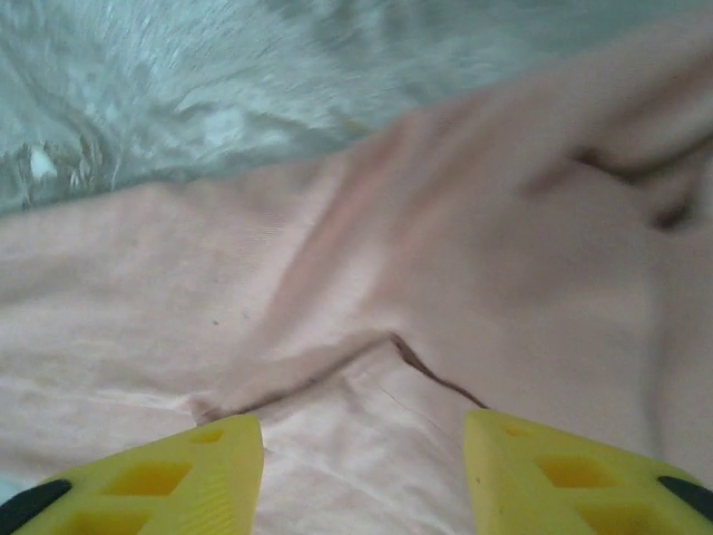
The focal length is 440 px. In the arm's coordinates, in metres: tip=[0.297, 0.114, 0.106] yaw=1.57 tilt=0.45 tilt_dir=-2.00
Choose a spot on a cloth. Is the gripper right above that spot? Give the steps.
Cloth: at (486, 255)
Going straight down, the gripper lands at: (451, 303)
Gap right in the picture ~ 0.012 m
Gap up in the picture ~ 0.021 m
Picture right, in the arm's axes = (cos(yaw), sin(yaw)) = (cos(1.57), sin(1.57)) = (0.001, 1.000)
Picture up, in the arm's axes = (-sin(yaw), cos(yaw)) = (-1.000, 0.001)
Move = gap right * picture right + gap up * picture up = 0.012 * (0.001, 1.000) + 0.021 * (-1.000, 0.001) = (-0.021, 0.012) m
Goal = tip + move = (0.297, 0.114) + (-0.021, 0.012) = (0.276, 0.126) m
Distance to move = sqrt((-0.021)**2 + 0.012**2) = 0.024 m
Lined up (within 0.02 m)? 0.024 >= 0.02, so no
